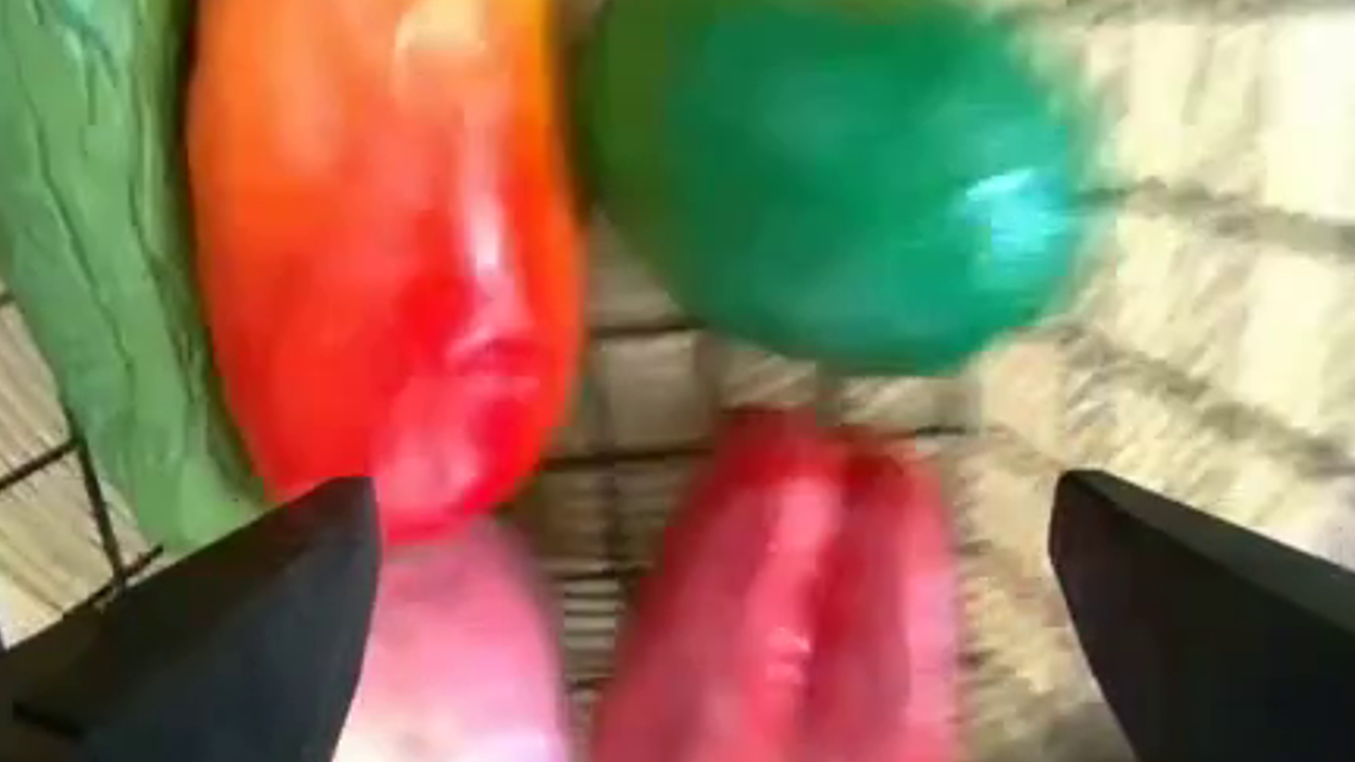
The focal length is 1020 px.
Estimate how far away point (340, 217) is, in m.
0.15
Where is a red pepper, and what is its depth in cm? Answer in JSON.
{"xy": [779, 638], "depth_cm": 18.8}
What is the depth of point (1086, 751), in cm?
24.6
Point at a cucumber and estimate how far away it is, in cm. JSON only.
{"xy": [32, 89], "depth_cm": 15.3}
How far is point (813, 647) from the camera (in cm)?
18.8
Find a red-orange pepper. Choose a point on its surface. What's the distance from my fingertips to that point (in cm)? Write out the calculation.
Where the fingertips would meet: at (732, 512), depth ≈ 10.9 cm
Red-orange pepper: at (381, 183), depth ≈ 15.3 cm
Ahead = object depth - fingertip depth = 15.3 - 10.9 = 4.4 cm
Right of the fingertips ≈ -4.9 cm
Down from the fingertips ≈ -4.2 cm
Total distance = √(ahead² + right² + down²) = √(4.4² + (-4.9)² + (-4.2)²) = 7.8 cm
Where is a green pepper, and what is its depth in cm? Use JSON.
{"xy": [835, 148], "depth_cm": 14.5}
